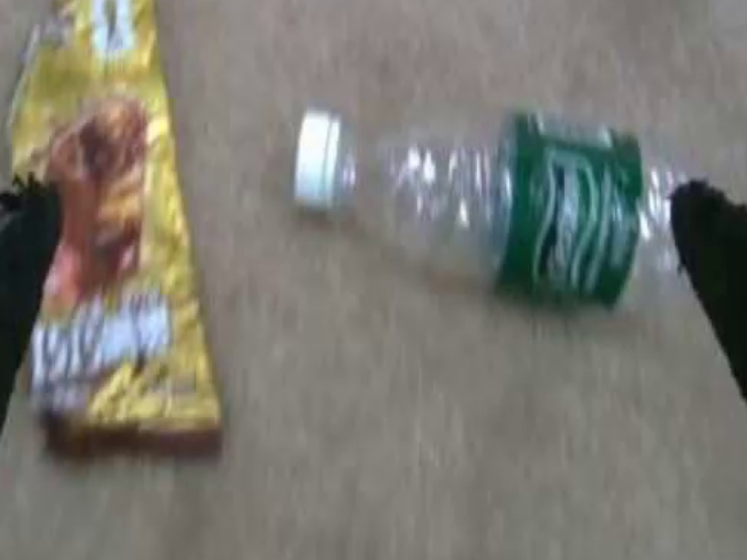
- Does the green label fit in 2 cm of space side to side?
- no
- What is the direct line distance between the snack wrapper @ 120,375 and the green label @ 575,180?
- Estimated: 18.9 cm.
